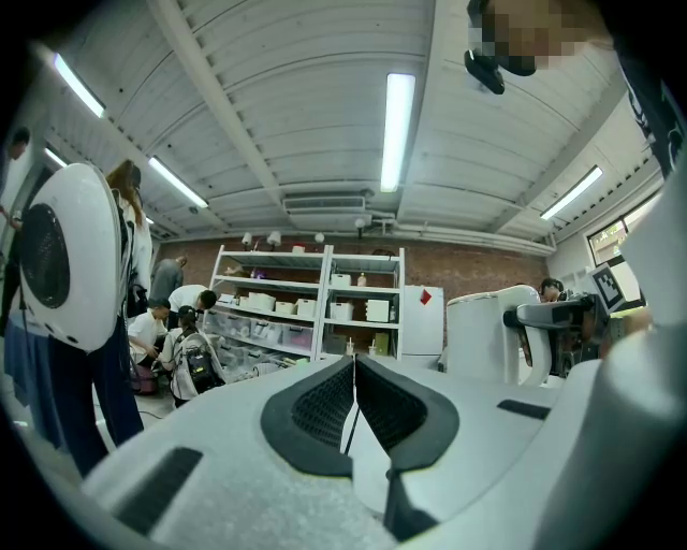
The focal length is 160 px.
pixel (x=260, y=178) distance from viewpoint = 1.9 metres
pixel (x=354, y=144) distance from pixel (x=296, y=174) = 0.9 metres
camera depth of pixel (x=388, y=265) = 2.2 metres
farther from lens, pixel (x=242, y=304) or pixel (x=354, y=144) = Pixel (x=242, y=304)
